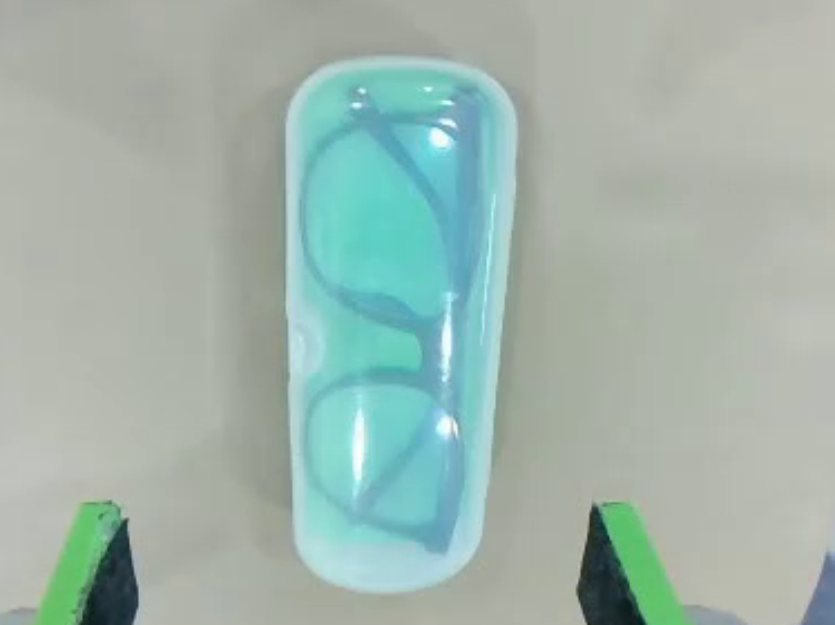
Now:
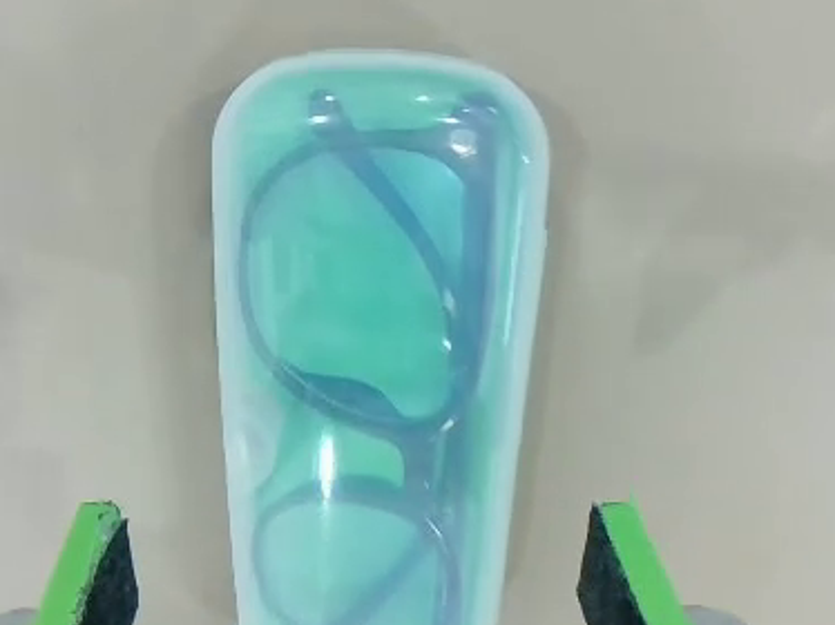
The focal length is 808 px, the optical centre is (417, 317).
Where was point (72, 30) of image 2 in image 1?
[164, 40]
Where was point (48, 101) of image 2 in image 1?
[143, 94]
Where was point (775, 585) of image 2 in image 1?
[705, 470]
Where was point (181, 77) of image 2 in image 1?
[248, 76]
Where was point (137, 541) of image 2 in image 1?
[199, 442]
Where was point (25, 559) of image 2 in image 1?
[102, 465]
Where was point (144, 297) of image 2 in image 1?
[215, 242]
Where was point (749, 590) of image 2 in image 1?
[683, 473]
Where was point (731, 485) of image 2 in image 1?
[661, 382]
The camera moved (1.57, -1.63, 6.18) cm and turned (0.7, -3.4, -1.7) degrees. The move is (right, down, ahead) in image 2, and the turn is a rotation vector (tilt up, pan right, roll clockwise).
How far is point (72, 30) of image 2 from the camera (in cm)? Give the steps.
Match in image 1: (164, 40)
Lens distortion: too large to triangulate
Depth ≈ 14.7 cm
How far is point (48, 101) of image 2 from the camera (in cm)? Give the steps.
Match in image 1: (143, 94)
Lens distortion: too large to triangulate
Depth ≈ 15.2 cm
